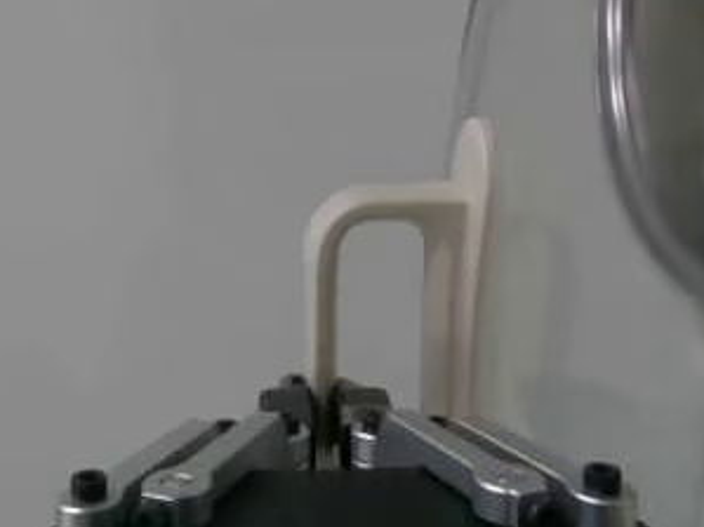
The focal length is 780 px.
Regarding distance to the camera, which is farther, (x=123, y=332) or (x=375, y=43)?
(x=123, y=332)

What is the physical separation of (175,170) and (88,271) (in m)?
0.099

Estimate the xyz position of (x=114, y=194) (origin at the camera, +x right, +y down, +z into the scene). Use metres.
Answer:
(-0.169, -0.049, 0.533)

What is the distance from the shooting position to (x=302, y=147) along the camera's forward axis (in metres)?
0.534

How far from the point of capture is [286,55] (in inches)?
20.25

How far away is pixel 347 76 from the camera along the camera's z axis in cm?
52.2

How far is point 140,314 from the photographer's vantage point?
1.840 ft

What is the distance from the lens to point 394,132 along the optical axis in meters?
0.537

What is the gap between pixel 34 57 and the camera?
498 millimetres

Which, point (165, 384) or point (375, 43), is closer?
point (375, 43)

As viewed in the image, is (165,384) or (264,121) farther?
(165,384)

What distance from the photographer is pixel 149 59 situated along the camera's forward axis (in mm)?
507

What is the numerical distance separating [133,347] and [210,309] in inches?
2.59

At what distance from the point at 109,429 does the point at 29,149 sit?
0.219 meters

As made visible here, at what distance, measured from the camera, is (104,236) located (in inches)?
21.33

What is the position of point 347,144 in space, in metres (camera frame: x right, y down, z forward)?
(-0.005, -0.083, 0.536)

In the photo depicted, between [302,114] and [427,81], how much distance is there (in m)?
0.088

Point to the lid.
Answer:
(580,248)
